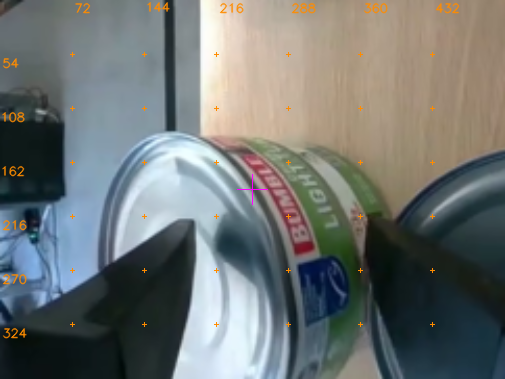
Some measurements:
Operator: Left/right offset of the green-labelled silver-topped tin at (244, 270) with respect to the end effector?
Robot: Left by 0.4 inches
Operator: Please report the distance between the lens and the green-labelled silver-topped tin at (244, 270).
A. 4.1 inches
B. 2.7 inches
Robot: A. 4.1 inches
